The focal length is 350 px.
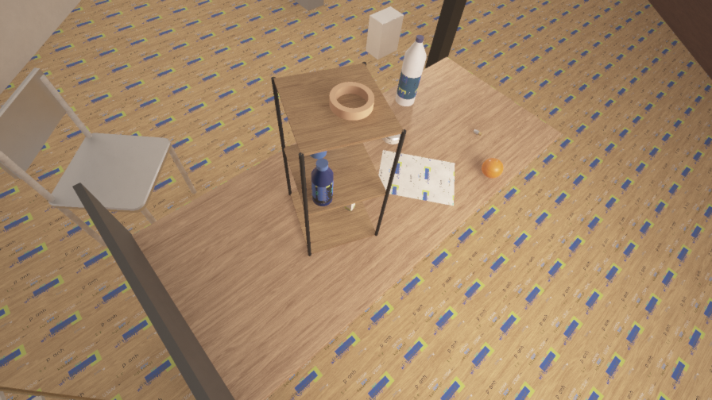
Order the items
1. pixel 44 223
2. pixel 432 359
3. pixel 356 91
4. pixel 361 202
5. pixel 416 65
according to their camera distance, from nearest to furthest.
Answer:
pixel 356 91 → pixel 361 202 → pixel 416 65 → pixel 432 359 → pixel 44 223

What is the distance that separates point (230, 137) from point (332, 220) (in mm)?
1522

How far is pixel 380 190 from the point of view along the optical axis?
101.6 centimetres

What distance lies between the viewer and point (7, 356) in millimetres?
1626

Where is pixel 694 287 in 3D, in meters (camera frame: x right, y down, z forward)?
(1.998, 0.519, 2.084)

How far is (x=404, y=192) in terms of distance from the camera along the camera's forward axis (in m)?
1.34

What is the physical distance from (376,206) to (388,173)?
0.544ft

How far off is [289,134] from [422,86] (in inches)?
44.67

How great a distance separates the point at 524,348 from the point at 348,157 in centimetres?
146.9

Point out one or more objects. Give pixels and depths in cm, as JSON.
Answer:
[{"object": "bottle", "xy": [411, 72], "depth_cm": 144.7}]

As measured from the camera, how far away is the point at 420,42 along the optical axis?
1364 mm

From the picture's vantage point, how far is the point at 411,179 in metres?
1.37

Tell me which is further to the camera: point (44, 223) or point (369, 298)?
point (44, 223)

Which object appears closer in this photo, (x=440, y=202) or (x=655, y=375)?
(x=440, y=202)

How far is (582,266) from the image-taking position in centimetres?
210.5

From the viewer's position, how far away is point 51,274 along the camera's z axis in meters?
1.84

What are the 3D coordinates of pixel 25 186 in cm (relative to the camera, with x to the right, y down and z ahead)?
(-198.2, -7.9, 211.1)

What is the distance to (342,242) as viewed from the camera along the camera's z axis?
1.20 m
